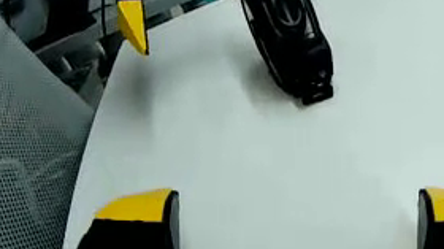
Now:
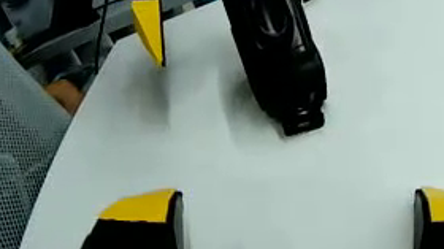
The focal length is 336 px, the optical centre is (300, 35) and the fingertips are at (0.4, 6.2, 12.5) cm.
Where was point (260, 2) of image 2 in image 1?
out of view
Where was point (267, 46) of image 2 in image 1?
[285, 34]
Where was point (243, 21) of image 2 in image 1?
[263, 14]
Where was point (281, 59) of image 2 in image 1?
[295, 44]
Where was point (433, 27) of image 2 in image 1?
[420, 17]
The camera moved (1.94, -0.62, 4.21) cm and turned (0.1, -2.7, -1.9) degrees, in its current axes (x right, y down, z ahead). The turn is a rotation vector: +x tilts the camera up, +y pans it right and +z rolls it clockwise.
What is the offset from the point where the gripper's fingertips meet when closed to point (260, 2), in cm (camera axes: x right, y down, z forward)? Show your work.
In image 1: out of view, so can't triangulate
Depth ≈ 18.8 cm
Right of the camera = (x - centre x) * depth / focal length = (260 - 300) * 18.8 / 336 = -2.2 cm
Down from the camera = (y - centre y) * depth / focal length = (2 - 35) * 18.8 / 336 = -1.8 cm
From the fingertips = (right, down, depth) - fingertips = (-2.2, -1.8, 18.8) - (0.4, 6.2, 12.5) = (-2.6, -8.0, 6.3) cm
Would the fingertips close on that exact spot? no
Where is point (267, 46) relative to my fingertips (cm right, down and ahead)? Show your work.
In image 1: (285, 34)
Lens distortion: small
With the camera's turn undone = (285, 34) rotated by (-0.1, 2.7, 1.9) degrees = (301, 34)
Disparity in x = 301 - 267 = 34 px
Pixels from centre = 301 - 300 = 1 px
Depth = (focal length * move right - pixels from centre * move ahead) / disparity = (336 * 1.94 - 1 * 4.21) / 34 = (651.84 - 4.21) / 34 = 647.63 / 34 = 19.0 cm
Right of the camera = (x - centre x) * depth / focal length = (267 - 300) * 19.0 / 336 = -1.9 cm
Down from the camera = (y - centre y) * depth / focal length = (46 - 35) * 19.0 / 336 = 0.6 cm
From the fingertips = (right, down, depth) - fingertips = (-1.9, 0.6, 19.0) - (0.4, 6.2, 12.5) = (-2.3, -5.6, 6.5) cm
Would the fingertips close on that exact spot? no
